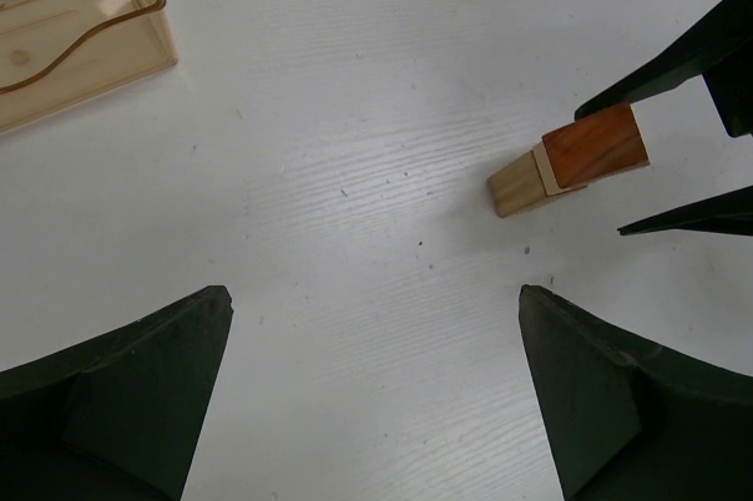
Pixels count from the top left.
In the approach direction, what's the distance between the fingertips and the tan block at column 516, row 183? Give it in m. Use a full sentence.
The forward offset of the tan block at column 516, row 183 from the gripper's fingertips along the tool axis is 0.136m.
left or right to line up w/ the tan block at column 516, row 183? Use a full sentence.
The tan block at column 516, row 183 is positioned to the gripper's right.
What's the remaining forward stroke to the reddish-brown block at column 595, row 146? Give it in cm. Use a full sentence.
The along-axis distance from the fingertips to the reddish-brown block at column 595, row 146 works out to 10.6cm.
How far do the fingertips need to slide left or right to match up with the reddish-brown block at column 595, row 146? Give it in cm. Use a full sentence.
The left/right displacement of the reddish-brown block at column 595, row 146 relative to the tool tip is 10.7cm to the right.
